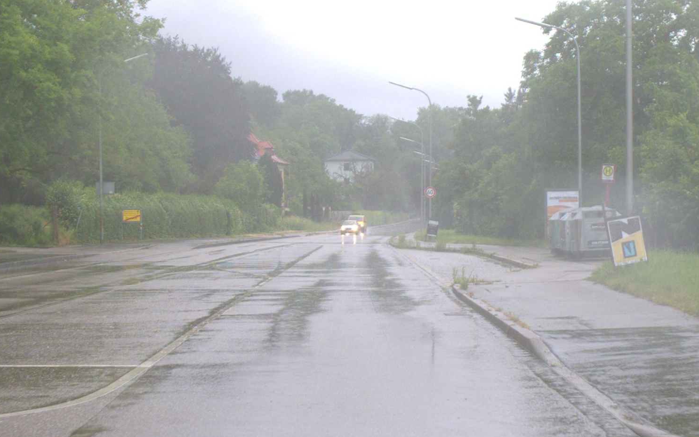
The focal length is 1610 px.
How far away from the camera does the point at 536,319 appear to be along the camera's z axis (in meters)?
19.6

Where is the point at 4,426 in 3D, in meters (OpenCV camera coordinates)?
(-2.34, 1.40, 10.97)

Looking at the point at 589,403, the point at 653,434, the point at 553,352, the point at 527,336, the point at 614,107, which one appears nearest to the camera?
the point at 653,434

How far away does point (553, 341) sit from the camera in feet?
55.8

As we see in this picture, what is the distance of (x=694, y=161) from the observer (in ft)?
152

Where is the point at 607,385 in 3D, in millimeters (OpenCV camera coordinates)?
(2173, 1400, 13549)

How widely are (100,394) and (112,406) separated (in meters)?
0.76

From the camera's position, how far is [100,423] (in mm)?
11280

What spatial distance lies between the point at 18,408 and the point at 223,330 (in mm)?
8195

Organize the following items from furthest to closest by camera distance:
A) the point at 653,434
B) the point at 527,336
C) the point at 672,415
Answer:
the point at 527,336, the point at 672,415, the point at 653,434

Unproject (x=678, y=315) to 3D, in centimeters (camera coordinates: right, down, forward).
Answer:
(400, 117, 1957)

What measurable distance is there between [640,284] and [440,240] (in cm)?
5161

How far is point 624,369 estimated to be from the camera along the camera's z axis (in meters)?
14.7

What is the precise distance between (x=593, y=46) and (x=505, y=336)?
188ft

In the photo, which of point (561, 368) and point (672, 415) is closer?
point (672, 415)

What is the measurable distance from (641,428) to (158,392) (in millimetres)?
4012

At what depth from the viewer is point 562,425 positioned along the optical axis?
11.0m

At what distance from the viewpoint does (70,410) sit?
11514 millimetres

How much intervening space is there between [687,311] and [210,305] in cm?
783

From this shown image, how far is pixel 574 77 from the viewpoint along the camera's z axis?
70195 mm

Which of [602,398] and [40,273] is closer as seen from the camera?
[40,273]

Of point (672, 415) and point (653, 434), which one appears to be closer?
point (653, 434)

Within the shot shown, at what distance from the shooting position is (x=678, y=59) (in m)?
68.4
